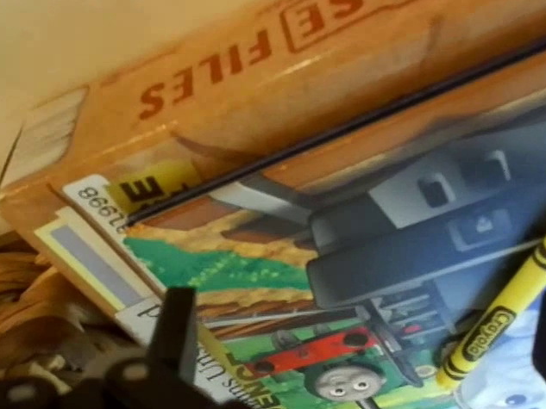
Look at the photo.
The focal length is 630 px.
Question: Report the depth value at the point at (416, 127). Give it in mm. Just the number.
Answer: 163

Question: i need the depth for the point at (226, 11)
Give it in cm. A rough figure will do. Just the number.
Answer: 20

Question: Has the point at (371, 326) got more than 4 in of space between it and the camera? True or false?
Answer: True.

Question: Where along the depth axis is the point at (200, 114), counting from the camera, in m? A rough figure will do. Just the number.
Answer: 0.17

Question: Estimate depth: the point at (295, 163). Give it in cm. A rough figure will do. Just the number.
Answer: 17

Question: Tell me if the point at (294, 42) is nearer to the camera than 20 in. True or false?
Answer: True.

